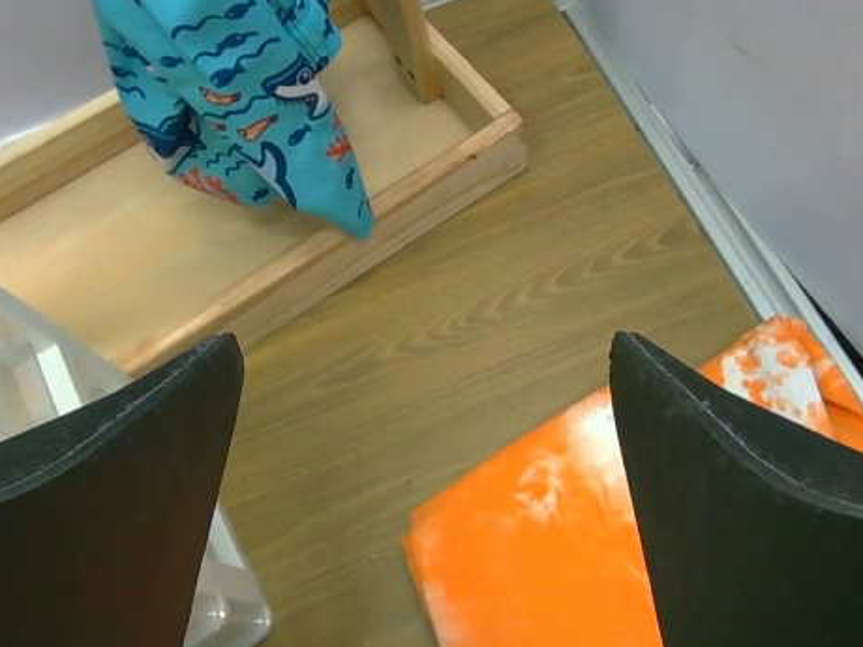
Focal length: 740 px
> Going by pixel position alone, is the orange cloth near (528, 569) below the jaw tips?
Yes.
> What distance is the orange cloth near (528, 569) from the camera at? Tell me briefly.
Depth: 15.2 inches.
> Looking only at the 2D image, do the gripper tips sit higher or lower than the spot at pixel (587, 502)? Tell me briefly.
In the 2D image, the gripper tips appear higher than the spot at pixel (587, 502).
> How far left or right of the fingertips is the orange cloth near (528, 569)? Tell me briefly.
It comes to 1.8 inches to the right.
